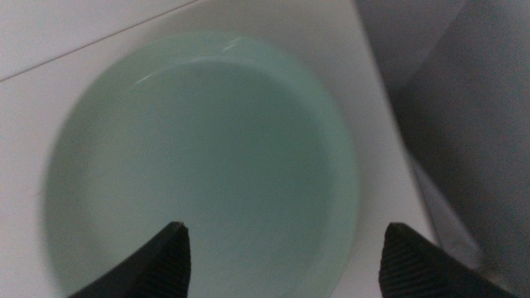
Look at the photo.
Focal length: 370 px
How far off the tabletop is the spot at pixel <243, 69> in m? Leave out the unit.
0.000

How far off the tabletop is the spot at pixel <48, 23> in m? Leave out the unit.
0.023

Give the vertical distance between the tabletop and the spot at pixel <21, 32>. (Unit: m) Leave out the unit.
0.026

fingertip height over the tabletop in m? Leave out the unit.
0.098

